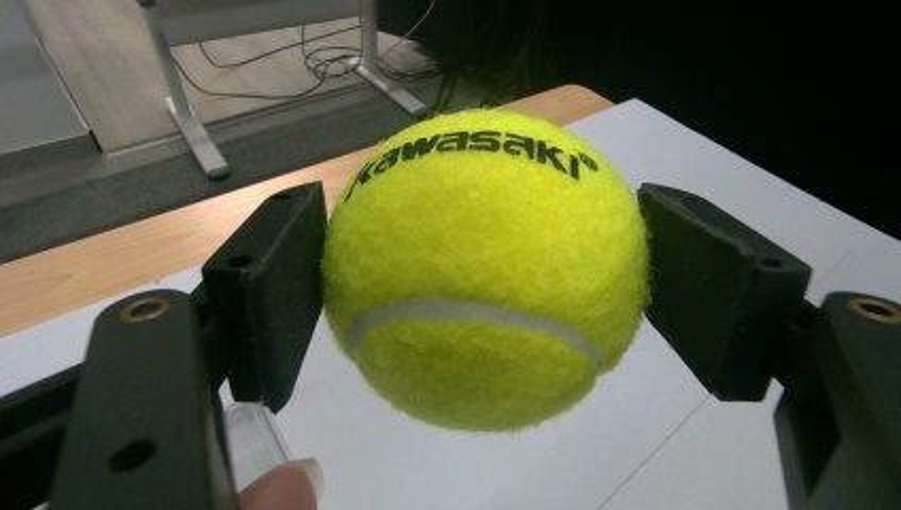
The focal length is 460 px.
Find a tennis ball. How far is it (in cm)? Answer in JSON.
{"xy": [485, 251], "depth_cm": 8.0}
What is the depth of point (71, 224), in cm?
129.4
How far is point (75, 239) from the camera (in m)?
1.257
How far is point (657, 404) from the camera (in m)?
0.308
